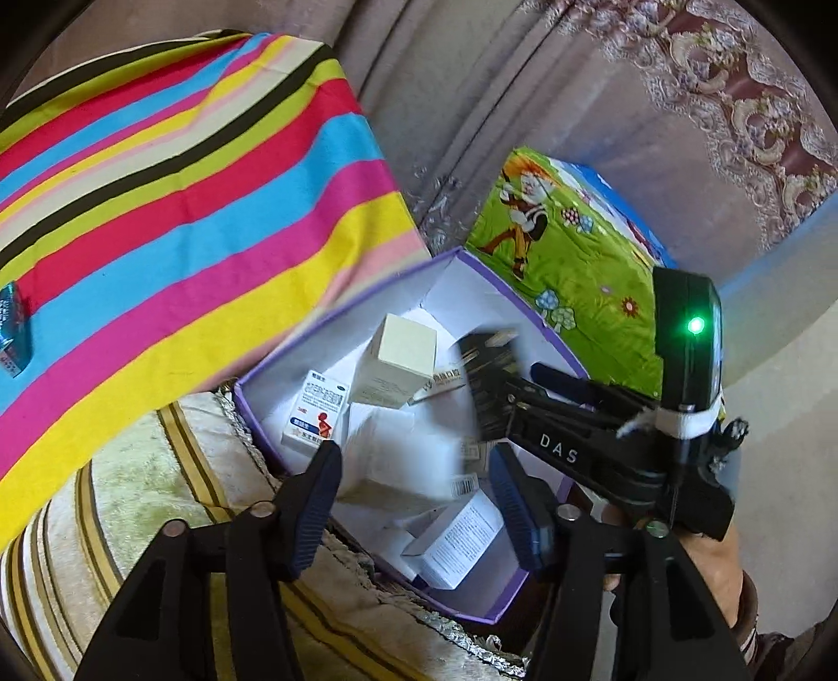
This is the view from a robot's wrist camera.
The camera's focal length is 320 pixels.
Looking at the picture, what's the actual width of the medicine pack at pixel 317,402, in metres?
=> 0.042 m
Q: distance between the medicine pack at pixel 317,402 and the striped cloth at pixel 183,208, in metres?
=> 0.234 m
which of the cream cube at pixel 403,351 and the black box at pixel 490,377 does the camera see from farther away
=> the cream cube
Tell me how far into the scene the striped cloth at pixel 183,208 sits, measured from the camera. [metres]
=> 0.227 m
